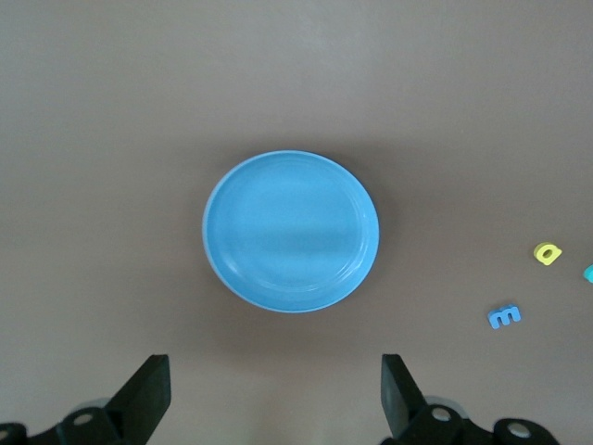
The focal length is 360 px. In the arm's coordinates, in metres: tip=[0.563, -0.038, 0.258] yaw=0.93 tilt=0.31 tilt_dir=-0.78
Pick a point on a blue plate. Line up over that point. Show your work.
Blue plate: pixel (291, 222)
Where the gripper would land: (299, 191)
Gap right in the picture ≈ -0.011 m
Gap up in the picture ≈ -0.038 m
Picture right, in the arm's axes = (cos(yaw), sin(yaw)) = (cos(0.93), sin(0.93)) = (0.598, 0.802)
Picture up, in the arm's axes = (-sin(yaw), cos(yaw)) = (-0.802, 0.598)
Move = gap right * picture right + gap up * picture up = -0.011 * (0.598, 0.802) + (-0.038) * (-0.802, 0.598) = (0.024, -0.032) m
New position = tip + move = (0.563, -0.038) + (0.024, -0.032) = (0.587, -0.070) m
Distance to move = sqrt(0.024^2 + (-0.032)^2) = 0.040 m
Lined up to begin with (within 0.02 m)? 0.040 >= 0.02, so no
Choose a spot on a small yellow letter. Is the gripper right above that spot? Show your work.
Small yellow letter: pixel (547, 252)
Where the gripper would land: (299, 191)
Gap right in the picture ≈ 0.298 m
Gap up in the picture ≈ -0.080 m
Picture right, in the arm's axes = (cos(yaw), sin(yaw)) = (cos(0.93), sin(0.93)) = (0.598, 0.802)
Picture up, in the arm's axes = (-sin(yaw), cos(yaw)) = (-0.802, 0.598)
Move = gap right * picture right + gap up * picture up = 0.298 * (0.598, 0.802) + (-0.080) * (-0.802, 0.598) = (0.242, 0.191) m
New position = tip + move = (0.563, -0.038) + (0.242, 0.191) = (0.805, 0.153) m
Distance to move = sqrt(0.242^2 + 0.191^2) = 0.308 m
Lined up (within 0.02 m)? 0.308 >= 0.02, so no
